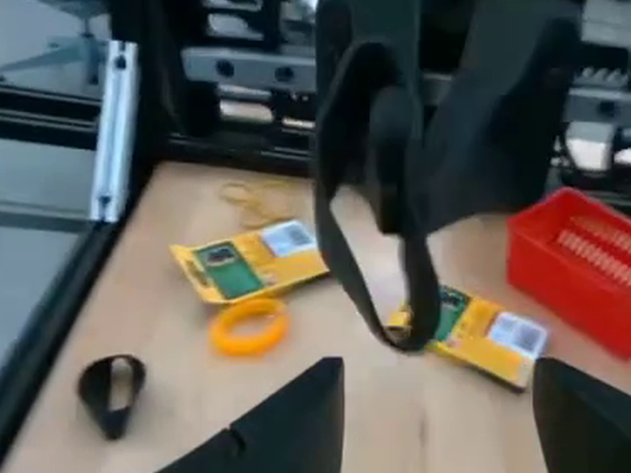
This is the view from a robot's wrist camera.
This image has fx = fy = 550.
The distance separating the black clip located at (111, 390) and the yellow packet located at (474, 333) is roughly 10in.
